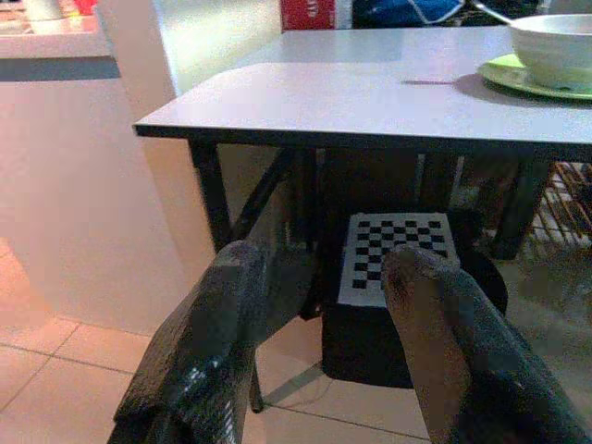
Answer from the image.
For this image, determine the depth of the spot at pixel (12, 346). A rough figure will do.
101 centimeters or so.
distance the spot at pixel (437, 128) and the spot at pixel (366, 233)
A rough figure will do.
Roughly 63 centimeters.
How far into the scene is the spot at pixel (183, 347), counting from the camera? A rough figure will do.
The spot at pixel (183, 347) sits about 6 centimeters away.
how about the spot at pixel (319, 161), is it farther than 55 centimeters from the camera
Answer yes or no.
yes
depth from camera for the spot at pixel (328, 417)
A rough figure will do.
It's roughly 85 centimeters from the lens.
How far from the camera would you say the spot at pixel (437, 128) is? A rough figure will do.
I'd estimate 38 centimeters.
